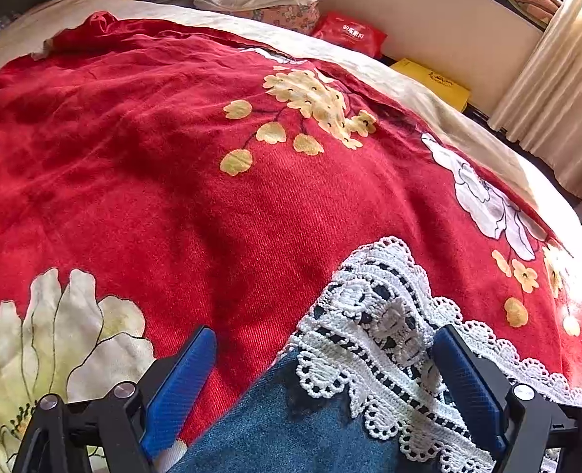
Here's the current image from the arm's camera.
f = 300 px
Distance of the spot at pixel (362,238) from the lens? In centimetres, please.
13.8
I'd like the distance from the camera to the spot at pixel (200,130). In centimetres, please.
15.8
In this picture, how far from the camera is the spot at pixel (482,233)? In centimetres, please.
15.7
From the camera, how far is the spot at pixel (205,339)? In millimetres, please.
100
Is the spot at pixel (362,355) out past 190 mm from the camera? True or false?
false
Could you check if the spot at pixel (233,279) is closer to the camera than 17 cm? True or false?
true
